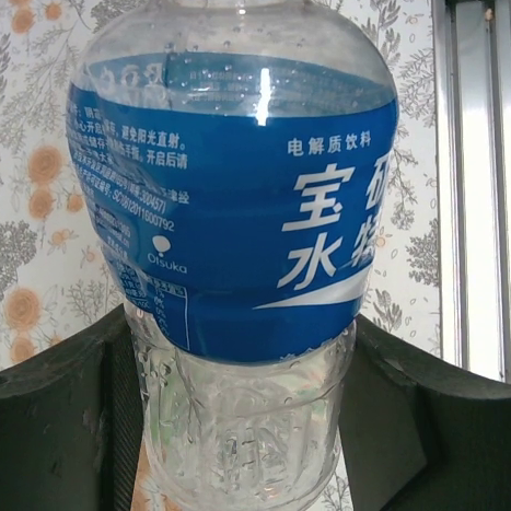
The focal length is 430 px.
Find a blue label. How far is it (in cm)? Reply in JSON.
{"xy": [235, 221], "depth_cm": 6.4}
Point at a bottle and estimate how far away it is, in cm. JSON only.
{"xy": [233, 108], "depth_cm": 5.9}
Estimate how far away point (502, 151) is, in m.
0.338
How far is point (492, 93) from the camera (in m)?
0.346
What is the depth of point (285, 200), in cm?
6.3
